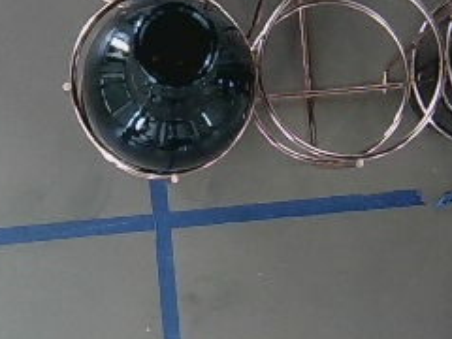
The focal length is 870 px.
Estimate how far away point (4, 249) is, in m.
0.516
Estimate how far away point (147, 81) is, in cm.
26.2
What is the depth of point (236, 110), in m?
0.351
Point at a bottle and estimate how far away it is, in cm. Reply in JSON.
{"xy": [166, 70], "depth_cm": 25.8}
